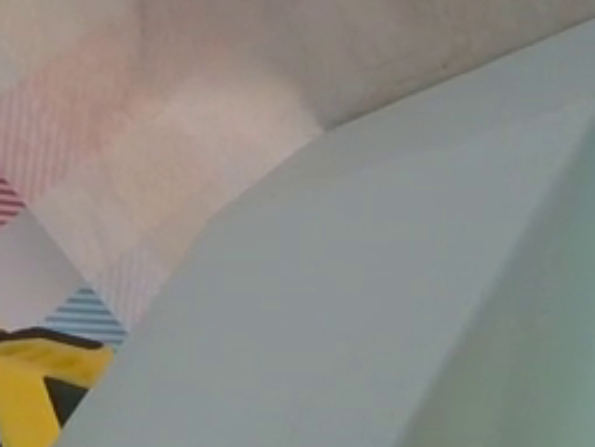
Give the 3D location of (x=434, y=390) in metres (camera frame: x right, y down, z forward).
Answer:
(0.014, 0.017, 0.096)

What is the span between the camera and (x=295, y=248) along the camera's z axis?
0.543 feet

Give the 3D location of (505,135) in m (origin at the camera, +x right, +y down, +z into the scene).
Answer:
(0.029, -0.012, 0.131)

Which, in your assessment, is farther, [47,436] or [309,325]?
[47,436]

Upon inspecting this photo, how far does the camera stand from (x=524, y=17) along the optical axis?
15.9 centimetres

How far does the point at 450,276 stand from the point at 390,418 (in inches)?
0.87

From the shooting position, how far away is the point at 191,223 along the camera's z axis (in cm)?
39.8

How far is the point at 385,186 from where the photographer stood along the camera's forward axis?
0.155 meters

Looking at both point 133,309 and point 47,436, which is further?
point 133,309

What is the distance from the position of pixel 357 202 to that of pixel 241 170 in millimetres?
152

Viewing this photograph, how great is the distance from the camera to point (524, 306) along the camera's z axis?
0.350 ft

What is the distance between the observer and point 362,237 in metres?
0.143

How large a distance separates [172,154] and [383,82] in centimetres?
15.8

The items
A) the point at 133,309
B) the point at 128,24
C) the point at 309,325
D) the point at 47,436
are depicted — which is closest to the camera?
the point at 309,325

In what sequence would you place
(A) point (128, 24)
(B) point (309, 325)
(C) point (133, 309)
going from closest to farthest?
(B) point (309, 325) → (A) point (128, 24) → (C) point (133, 309)

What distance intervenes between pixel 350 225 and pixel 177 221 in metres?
0.267

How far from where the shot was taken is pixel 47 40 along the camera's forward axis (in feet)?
1.224

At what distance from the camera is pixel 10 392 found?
0.238 meters

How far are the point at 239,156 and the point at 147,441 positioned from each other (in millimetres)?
167

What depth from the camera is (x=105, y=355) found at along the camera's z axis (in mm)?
238

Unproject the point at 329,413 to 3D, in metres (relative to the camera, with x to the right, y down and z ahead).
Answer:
(0.004, 0.022, 0.107)

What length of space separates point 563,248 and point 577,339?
0.044ft
